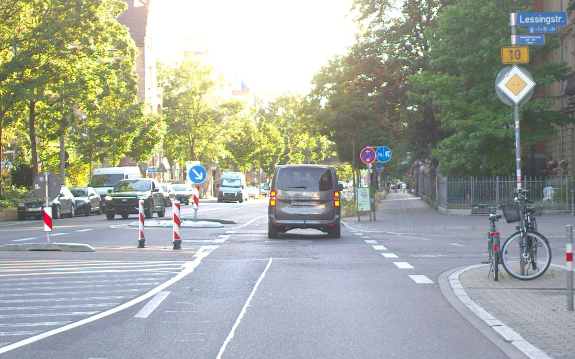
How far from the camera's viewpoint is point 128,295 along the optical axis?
16.0m

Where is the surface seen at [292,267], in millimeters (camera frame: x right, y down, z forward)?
(87, 1442, 21268)

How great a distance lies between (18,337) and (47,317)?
1.58 metres

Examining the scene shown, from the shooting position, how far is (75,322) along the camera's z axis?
13078mm

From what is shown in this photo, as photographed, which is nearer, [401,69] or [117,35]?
[117,35]

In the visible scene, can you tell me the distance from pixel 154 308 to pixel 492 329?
156 inches

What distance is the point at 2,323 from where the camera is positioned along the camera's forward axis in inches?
504

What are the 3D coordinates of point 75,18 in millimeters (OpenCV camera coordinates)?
(-8902, -6733, 54245)

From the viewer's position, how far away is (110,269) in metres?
20.4

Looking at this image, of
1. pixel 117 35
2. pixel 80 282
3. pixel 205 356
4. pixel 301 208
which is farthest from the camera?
pixel 117 35

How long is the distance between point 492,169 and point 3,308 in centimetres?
4153

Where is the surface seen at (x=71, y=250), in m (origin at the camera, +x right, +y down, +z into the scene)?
(-4.37, 1.42, 26.00)

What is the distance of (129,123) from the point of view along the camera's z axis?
7341cm

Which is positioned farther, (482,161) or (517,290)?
(482,161)

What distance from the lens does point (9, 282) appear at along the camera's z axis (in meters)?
17.9

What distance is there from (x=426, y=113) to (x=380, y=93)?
9.59m

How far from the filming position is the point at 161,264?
70.1ft

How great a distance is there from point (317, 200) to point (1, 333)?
20.1m

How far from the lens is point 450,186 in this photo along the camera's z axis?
54941 millimetres

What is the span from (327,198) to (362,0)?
3302cm

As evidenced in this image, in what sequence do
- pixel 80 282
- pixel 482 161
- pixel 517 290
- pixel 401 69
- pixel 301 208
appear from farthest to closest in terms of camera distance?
pixel 401 69 > pixel 482 161 > pixel 301 208 > pixel 80 282 > pixel 517 290

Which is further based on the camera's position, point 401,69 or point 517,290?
point 401,69

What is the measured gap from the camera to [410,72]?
57.6m
